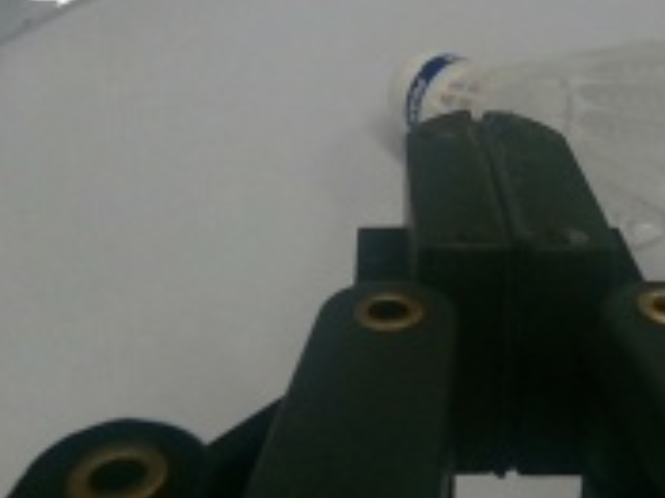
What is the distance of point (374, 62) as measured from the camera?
0.261 metres

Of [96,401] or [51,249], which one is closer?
[96,401]

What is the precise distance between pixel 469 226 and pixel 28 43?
0.787ft

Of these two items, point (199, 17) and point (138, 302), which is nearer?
point (138, 302)

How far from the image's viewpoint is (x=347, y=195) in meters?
0.231

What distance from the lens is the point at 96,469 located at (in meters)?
0.065

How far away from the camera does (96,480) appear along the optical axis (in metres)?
0.065

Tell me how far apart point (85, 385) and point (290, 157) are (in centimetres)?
8.3

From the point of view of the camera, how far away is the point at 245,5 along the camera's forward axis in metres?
0.285

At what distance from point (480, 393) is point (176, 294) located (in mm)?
146

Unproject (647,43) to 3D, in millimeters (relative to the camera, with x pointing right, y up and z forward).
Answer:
(101, 66, 252)

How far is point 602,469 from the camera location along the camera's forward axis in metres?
0.078

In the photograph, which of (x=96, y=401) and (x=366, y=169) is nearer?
(x=96, y=401)

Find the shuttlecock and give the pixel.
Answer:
(568, 96)

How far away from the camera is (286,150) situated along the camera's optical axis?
24.4 cm

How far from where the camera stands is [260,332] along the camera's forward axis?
20.9cm

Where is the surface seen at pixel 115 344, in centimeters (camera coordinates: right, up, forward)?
(-5.3, -2.3, 21.3)

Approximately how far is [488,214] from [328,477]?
0.040 m
